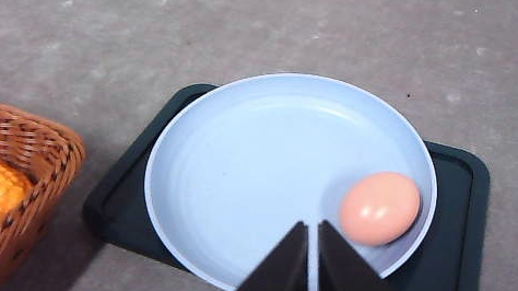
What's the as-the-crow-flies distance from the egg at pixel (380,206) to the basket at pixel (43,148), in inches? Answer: 8.7 in
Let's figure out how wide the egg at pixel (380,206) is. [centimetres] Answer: 5.0 cm
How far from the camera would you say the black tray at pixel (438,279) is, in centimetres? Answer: 31.7 cm
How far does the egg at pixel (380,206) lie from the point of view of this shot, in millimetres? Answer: 311 mm
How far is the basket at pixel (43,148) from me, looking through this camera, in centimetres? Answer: 32.5 cm
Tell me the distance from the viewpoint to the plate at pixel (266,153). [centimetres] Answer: 38.2 cm
